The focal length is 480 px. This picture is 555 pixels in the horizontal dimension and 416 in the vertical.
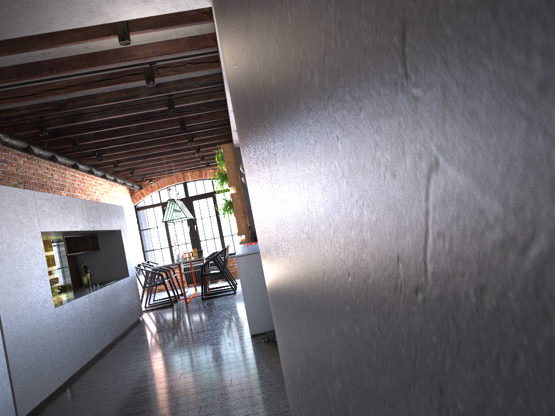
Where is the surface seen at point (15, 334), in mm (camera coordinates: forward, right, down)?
(3642, -1981, 935)

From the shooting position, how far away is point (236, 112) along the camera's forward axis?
2010 mm

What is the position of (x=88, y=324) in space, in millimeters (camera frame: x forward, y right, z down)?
(5161, -2034, 1221)

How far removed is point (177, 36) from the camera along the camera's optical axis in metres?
3.89

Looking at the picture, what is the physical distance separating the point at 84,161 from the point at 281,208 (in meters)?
8.00

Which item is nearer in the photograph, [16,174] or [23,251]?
[23,251]

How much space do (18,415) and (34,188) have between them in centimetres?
345

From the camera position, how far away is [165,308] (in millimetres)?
8167

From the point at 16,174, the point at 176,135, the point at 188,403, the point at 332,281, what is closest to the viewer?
the point at 332,281

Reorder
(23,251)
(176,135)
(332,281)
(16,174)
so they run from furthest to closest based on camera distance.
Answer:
(176,135) → (16,174) → (23,251) → (332,281)

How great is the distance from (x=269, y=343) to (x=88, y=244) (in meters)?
3.50

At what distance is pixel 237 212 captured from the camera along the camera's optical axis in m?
8.01

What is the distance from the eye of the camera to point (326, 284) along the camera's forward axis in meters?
0.34

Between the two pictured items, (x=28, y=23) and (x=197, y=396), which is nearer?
(x=28, y=23)

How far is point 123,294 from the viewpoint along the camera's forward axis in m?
6.74

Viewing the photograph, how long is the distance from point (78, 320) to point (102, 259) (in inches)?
94.5

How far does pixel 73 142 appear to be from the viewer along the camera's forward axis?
6284mm

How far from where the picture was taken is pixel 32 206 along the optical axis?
4342 millimetres

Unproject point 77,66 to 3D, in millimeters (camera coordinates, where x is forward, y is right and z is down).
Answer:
(3874, -1614, -1163)

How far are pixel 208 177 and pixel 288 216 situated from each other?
35.1ft

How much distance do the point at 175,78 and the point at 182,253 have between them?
454 centimetres

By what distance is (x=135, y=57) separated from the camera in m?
3.91

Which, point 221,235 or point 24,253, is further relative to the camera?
point 221,235
